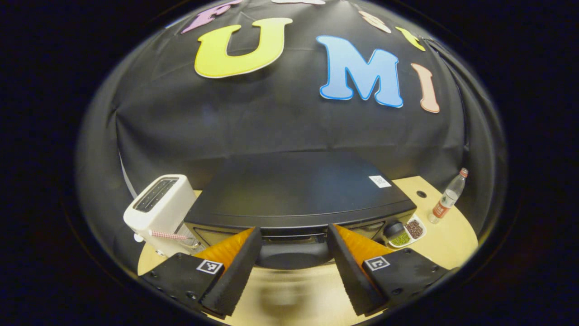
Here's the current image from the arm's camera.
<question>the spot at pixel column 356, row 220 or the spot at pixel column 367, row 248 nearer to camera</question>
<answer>spot at pixel column 367, row 248</answer>
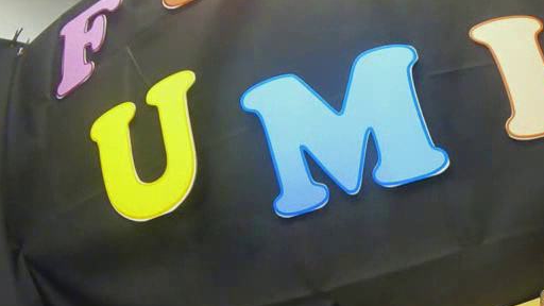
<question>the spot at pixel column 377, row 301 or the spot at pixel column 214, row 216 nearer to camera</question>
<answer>spot at pixel column 377, row 301</answer>
